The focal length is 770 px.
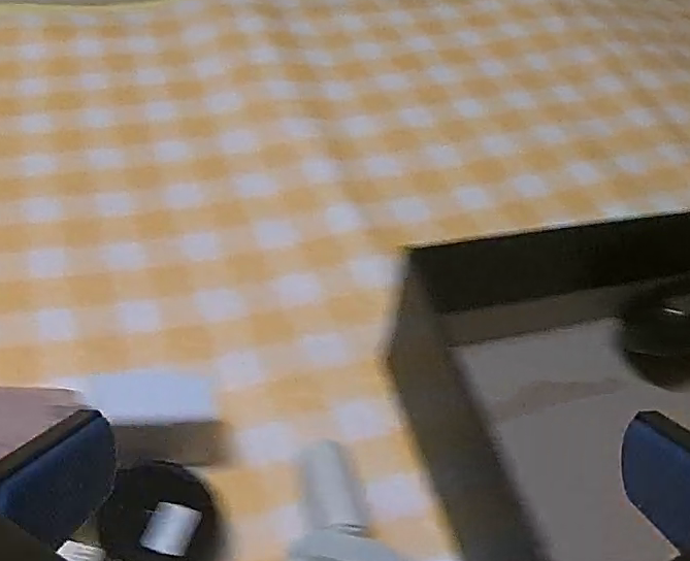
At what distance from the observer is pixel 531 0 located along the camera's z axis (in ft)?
1.923

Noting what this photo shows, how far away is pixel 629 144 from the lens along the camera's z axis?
1.531ft

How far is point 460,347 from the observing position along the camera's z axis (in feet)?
1.063

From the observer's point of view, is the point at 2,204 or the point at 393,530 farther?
the point at 2,204

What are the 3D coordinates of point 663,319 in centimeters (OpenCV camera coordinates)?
(14.2, 1.9, 32.5)

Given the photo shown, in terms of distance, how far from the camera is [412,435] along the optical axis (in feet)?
1.022

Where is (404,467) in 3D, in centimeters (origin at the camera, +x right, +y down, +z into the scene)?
(2.4, 7.5, 30.1)

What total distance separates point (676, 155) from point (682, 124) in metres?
0.041

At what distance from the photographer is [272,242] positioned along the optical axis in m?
0.377

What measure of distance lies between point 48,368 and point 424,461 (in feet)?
0.524

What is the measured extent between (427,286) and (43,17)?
0.354m

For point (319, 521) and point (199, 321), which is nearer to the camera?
point (319, 521)

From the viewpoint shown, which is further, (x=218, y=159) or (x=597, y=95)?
(x=597, y=95)

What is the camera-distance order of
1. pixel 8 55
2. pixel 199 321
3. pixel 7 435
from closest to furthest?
pixel 7 435, pixel 199 321, pixel 8 55

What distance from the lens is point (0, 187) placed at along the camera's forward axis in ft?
1.223

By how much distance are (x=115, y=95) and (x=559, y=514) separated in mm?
340

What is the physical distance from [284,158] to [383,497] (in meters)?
0.204

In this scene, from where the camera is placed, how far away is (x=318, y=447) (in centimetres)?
29.4

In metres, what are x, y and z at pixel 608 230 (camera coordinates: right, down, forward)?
(0.116, -0.021, 0.325)

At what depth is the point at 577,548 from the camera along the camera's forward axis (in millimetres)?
266

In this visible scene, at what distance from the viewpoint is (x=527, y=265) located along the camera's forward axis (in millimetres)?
325

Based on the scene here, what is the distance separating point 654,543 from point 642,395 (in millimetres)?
72

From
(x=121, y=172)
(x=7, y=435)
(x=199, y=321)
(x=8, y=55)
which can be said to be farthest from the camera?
(x=8, y=55)
